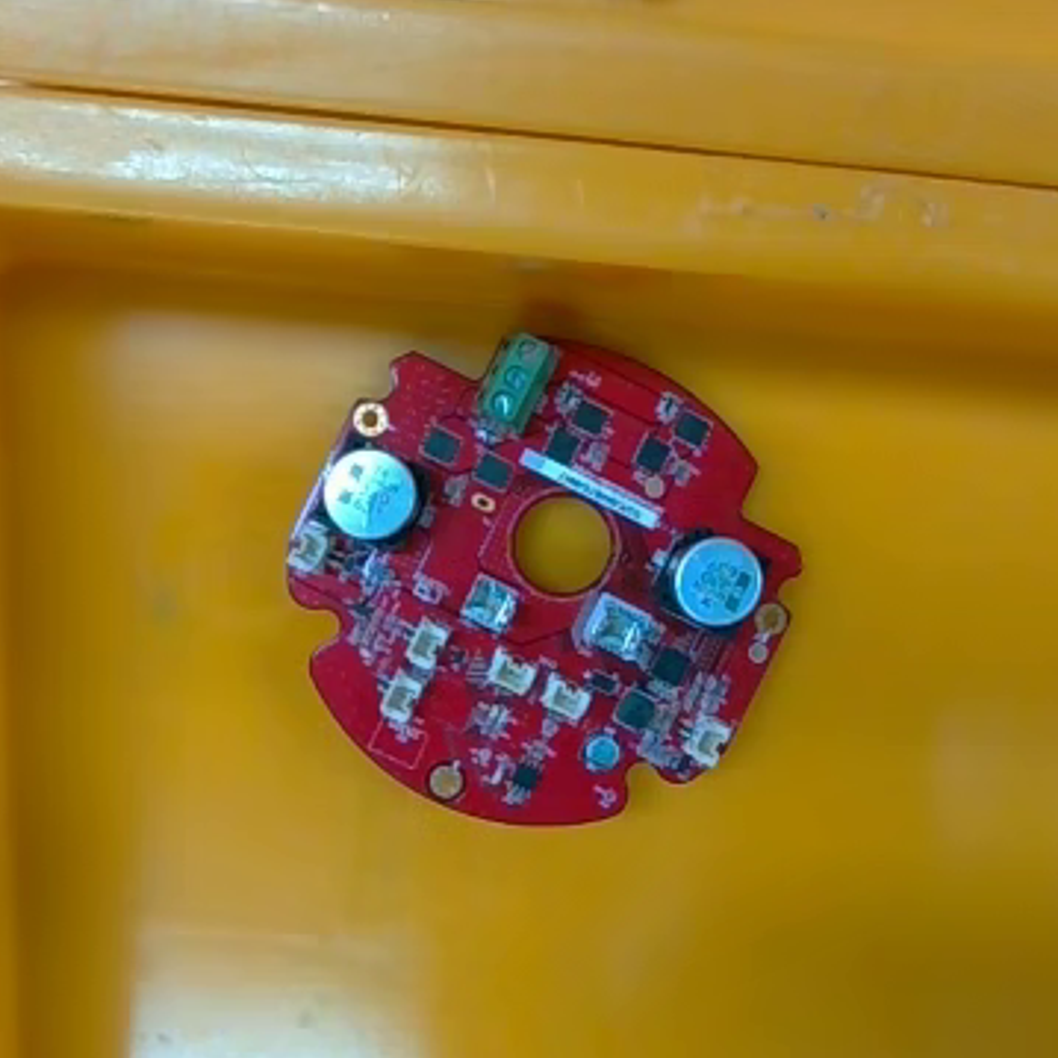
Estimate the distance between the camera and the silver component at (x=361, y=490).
It's 7.8in away.
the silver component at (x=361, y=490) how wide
I'd put it at 0.6in.
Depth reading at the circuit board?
It's about 8.4in away.
